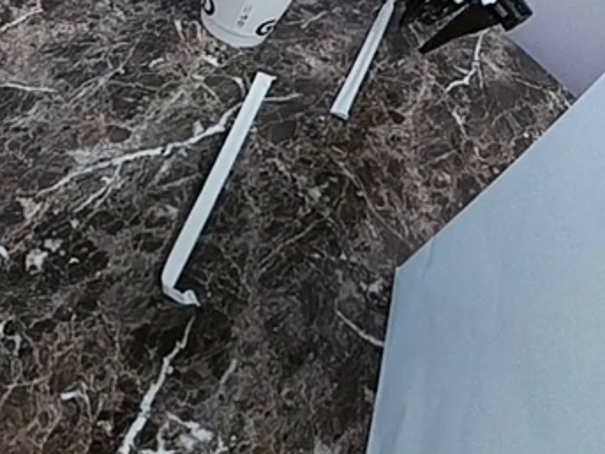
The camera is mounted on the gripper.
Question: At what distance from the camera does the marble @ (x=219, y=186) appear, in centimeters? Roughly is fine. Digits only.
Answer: 40

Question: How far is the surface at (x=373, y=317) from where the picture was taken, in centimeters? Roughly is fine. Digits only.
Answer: 40

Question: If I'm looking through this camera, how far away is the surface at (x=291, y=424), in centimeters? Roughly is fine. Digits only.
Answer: 34

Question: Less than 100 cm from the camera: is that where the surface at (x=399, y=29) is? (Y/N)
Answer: Y.

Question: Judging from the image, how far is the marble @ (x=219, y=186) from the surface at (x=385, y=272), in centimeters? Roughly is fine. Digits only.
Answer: 13

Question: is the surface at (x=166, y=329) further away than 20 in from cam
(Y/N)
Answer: N.

